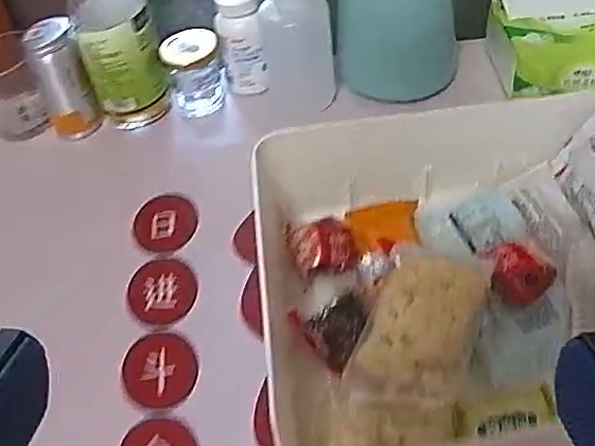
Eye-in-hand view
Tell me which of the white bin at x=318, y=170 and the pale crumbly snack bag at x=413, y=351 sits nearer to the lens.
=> The pale crumbly snack bag
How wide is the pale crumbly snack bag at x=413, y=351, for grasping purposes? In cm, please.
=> 6.2 centimeters
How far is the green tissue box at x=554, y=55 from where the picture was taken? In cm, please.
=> 54.0 centimeters
